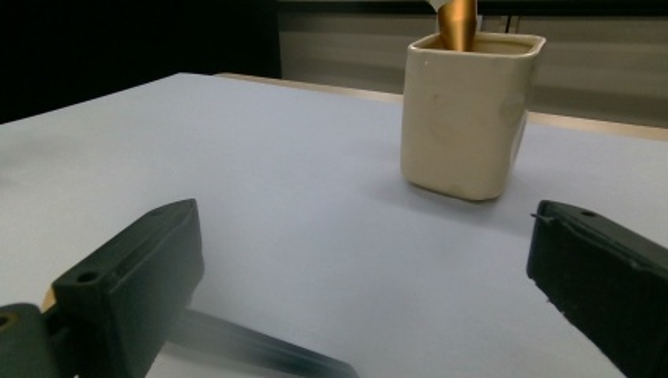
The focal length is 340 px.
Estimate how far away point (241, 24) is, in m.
1.352
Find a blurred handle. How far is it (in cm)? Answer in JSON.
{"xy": [260, 355], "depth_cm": 15.8}
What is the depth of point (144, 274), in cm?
6.6
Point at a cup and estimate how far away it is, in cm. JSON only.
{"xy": [465, 118], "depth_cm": 22.7}
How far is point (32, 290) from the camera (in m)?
0.208
